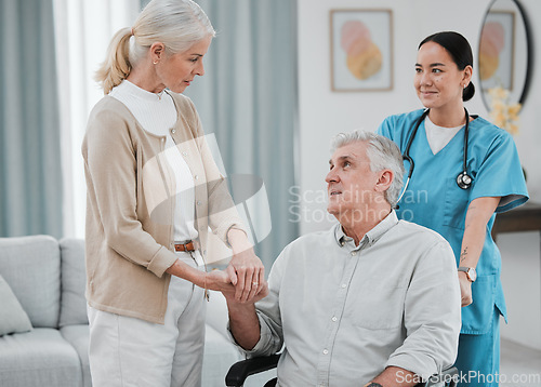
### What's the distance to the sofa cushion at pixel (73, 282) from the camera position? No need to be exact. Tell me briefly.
4.0 metres or so.

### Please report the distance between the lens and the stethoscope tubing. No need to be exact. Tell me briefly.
That's 2.8 metres.

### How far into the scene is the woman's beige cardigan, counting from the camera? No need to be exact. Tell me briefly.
The camera is 2.3 metres from the woman's beige cardigan.

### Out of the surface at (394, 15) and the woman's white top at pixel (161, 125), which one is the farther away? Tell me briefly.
The surface at (394, 15) is further.

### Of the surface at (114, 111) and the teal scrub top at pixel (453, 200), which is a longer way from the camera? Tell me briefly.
I think the teal scrub top at pixel (453, 200).

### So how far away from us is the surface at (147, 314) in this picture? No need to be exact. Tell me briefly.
It's roughly 2.3 metres from the lens.

